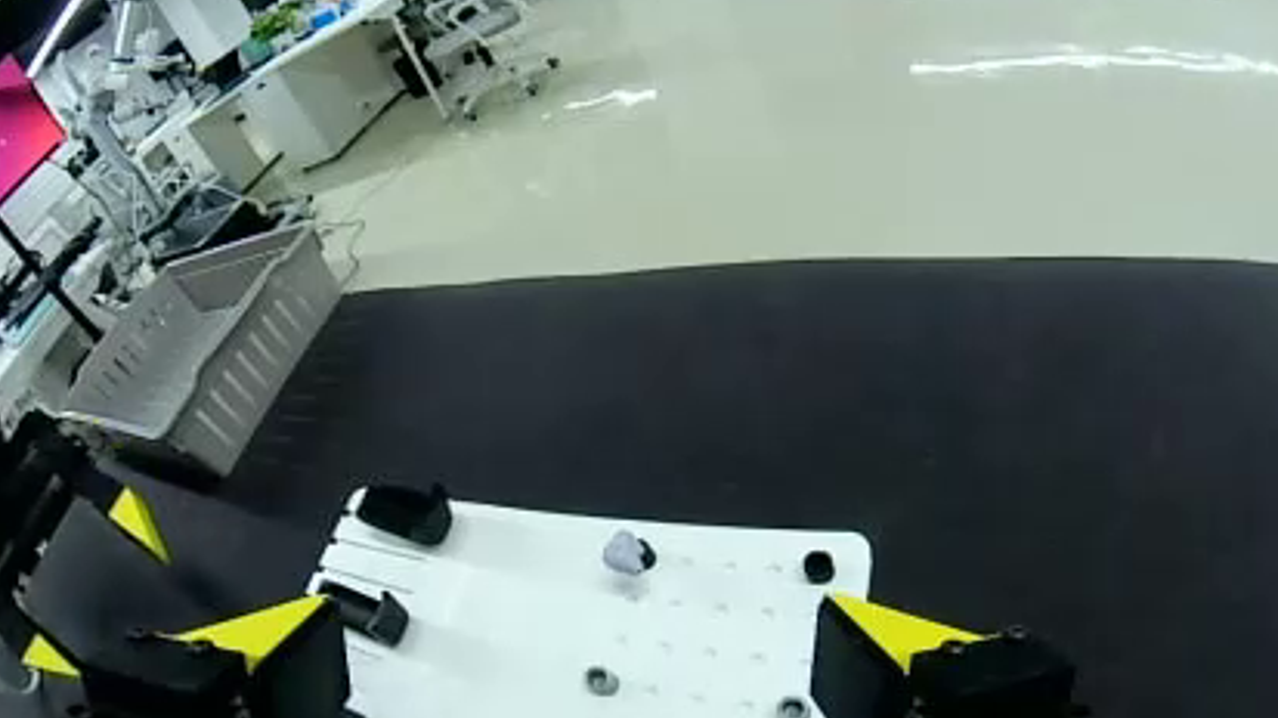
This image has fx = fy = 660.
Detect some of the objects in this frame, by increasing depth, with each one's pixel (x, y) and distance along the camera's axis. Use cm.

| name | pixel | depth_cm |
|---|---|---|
| grey plastic knob | [623, 552] | 27.0 |
| black plastic part | [385, 620] | 28.8 |
| black plastic part | [416, 515] | 32.2 |
| grey plastic crate | [196, 363] | 64.9 |

